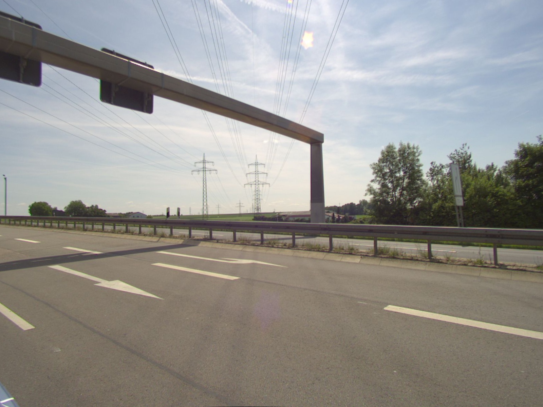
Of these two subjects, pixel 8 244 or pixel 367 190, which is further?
pixel 367 190

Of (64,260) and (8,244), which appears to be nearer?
(64,260)

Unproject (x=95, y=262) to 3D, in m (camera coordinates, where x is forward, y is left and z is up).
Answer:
(9.12, 4.90, -1.60)

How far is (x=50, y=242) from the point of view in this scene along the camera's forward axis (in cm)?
1469

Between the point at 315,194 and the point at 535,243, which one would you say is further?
the point at 315,194

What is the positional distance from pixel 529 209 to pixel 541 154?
17.7 feet

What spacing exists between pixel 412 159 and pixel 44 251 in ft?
112

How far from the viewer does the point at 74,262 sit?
9144mm

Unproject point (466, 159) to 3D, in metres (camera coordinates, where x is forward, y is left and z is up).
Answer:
(39.75, -21.87, 4.81)

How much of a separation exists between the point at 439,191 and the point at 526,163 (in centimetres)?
769

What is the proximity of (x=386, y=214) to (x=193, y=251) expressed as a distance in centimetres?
3416

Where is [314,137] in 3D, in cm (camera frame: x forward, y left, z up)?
(2180, -269, 408)

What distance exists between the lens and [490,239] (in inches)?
295

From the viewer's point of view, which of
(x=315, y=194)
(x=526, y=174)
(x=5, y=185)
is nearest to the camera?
(x=315, y=194)

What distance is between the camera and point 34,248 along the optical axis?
488 inches

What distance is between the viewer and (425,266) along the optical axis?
7754mm

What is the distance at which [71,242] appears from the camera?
47.7 ft

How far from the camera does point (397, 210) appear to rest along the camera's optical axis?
3679 centimetres

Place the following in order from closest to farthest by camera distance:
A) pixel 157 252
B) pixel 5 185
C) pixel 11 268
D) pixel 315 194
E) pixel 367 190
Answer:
pixel 11 268
pixel 157 252
pixel 315 194
pixel 5 185
pixel 367 190

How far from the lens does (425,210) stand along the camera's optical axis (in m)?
35.2

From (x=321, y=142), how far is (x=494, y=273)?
16464 mm

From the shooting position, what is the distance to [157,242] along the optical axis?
46.2 ft

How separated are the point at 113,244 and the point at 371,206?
3238cm
